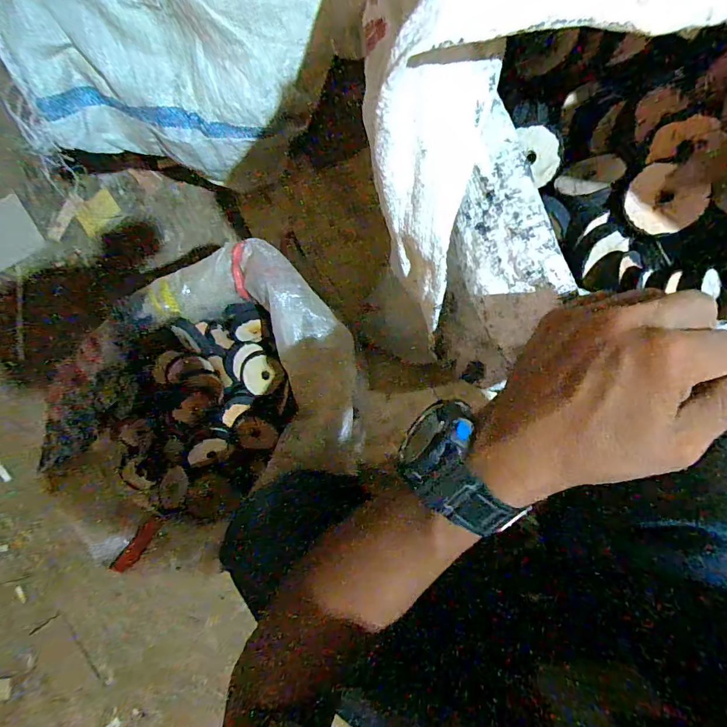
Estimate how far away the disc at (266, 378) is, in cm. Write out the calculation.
Opposite edges: (242, 373), (285, 373)
True span ≈ 5.0 cm
Apparent span = 285 - 242 = 43 px
Focal length ≈ 420 px
Depth = focal length * true span / apparent span = 420 * 5.0 / 43 = 48.8 cm
